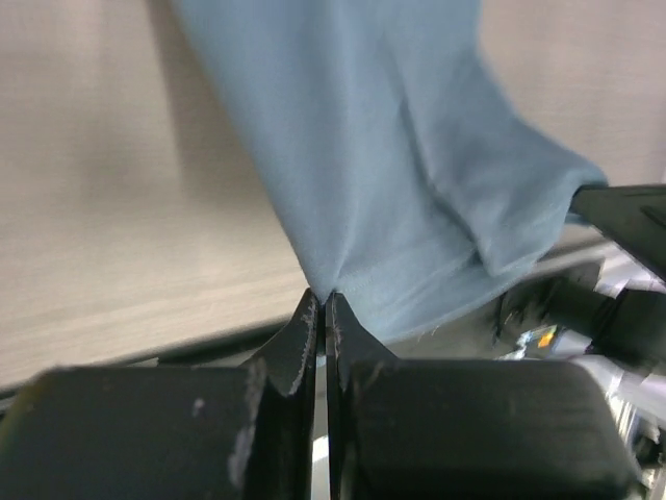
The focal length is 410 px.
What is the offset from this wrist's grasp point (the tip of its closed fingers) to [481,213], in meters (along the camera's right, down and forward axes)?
(0.085, -0.040, 0.076)

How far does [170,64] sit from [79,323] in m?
0.153

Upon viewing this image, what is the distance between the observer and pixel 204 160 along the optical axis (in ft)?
0.795

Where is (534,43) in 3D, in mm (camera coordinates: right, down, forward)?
(179, -187, 362)

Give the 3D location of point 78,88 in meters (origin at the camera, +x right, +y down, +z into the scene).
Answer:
(-0.127, -0.082, 0.201)

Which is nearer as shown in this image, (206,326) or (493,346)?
(206,326)

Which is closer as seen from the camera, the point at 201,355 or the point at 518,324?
the point at 201,355

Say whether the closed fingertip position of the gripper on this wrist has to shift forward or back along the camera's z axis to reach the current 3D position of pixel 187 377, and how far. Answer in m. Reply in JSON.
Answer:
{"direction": "back", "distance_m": 0.115}

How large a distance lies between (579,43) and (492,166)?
260 millimetres

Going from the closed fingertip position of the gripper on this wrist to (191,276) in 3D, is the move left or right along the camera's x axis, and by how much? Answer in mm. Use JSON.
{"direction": "left", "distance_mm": 86}

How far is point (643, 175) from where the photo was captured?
0.540m

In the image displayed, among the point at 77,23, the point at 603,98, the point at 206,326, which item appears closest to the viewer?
the point at 77,23

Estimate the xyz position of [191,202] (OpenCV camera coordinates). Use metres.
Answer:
(-0.085, -0.030, 0.245)

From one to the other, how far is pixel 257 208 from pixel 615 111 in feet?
1.443

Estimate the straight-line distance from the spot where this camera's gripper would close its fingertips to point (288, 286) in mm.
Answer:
151

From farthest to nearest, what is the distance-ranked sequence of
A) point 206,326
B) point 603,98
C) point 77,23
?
point 603,98, point 206,326, point 77,23

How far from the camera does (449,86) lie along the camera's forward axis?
278 millimetres

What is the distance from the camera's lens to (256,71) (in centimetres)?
20.7

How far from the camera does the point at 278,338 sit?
10.1 cm

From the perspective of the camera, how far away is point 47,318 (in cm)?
22.1

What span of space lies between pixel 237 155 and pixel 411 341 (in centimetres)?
23.0

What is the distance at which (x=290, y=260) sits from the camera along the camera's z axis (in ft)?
0.961

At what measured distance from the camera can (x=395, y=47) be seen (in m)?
0.257

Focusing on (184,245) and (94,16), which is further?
(184,245)

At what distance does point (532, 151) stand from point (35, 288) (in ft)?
0.952

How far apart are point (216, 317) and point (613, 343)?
0.378 m

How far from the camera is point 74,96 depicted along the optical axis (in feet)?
0.659
